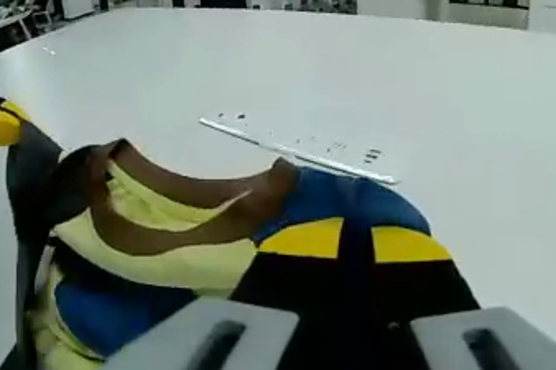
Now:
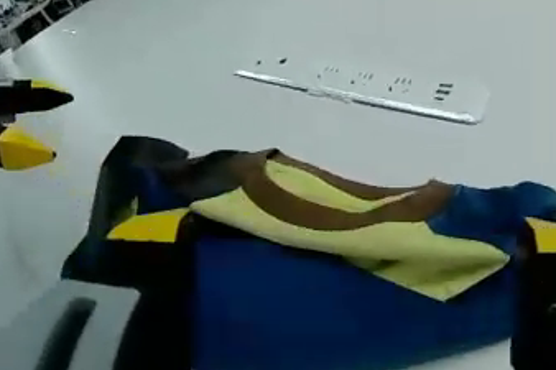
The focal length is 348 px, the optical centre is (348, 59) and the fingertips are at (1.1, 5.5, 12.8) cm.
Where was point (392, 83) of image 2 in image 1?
[330, 145]
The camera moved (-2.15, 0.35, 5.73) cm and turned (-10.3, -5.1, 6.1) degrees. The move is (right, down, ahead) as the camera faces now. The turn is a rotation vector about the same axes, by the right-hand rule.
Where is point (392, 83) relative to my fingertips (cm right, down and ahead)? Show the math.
Match in image 1: (330, 145)
Lens distortion: small
With the camera's turn undone = (330, 145) rotated by (10.3, 5.1, -6.1) degrees = (367, 81)
Parallax in x = 367 - 392 = -25 px
Pixels from centre = 367 - 348 = 19 px
Depth = (focal length * move right - pixels from centre * move ahead) / parallax = (348 * (-2.15) - 19 * 5.73) / (-25) = (-748.2 - 108.87) / (-25) = -857.07 / (-25) = 34.3 cm
Right of the camera = (x - centre x) * depth / focal length = (392 - 348) * 34.3 / 348 = 4.3 cm
Down from the camera = (y - centre y) * depth / focal length = (83 - 59) * 34.3 / 348 = 2.4 cm
From the fingertips = (right, down, depth) - fingertips = (4.3, 2.4, 34.3) - (1.1, 5.5, 12.8) = (3.2, -3.1, 21.5) cm
Between the fingers? no
